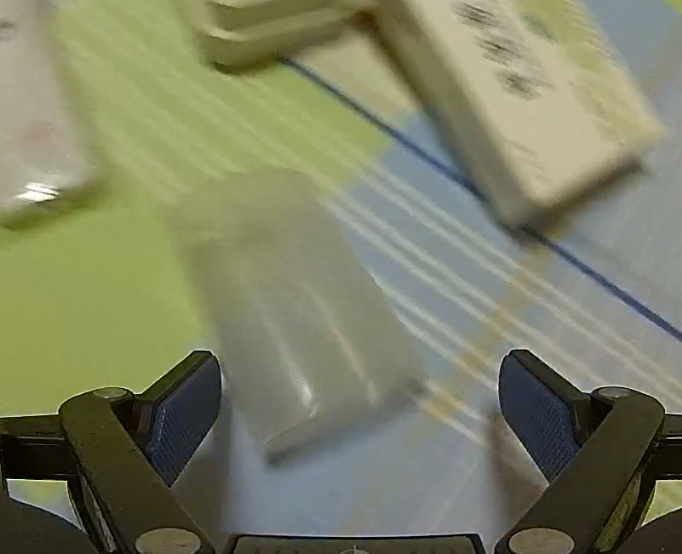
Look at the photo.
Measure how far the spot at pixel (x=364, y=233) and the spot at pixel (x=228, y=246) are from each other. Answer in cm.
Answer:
4.3
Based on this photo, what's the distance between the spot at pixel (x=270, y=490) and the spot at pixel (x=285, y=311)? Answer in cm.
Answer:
5.3
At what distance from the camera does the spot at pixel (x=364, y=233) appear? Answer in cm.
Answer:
20.6
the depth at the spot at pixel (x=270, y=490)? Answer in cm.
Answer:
16.9
